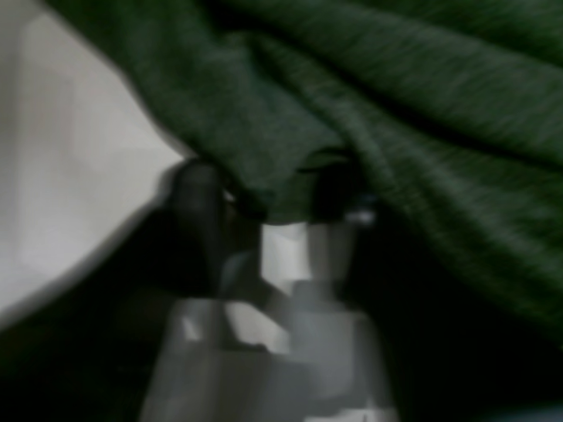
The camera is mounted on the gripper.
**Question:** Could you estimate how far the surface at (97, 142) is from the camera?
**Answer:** approximately 11 centimeters

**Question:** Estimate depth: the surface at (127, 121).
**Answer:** approximately 11 centimeters

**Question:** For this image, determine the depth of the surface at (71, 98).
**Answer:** approximately 11 centimeters

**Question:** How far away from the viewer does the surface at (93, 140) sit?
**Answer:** approximately 11 centimeters

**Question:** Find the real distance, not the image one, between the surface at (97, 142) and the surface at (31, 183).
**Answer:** approximately 3 centimeters

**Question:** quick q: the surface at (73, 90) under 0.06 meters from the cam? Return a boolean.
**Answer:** false

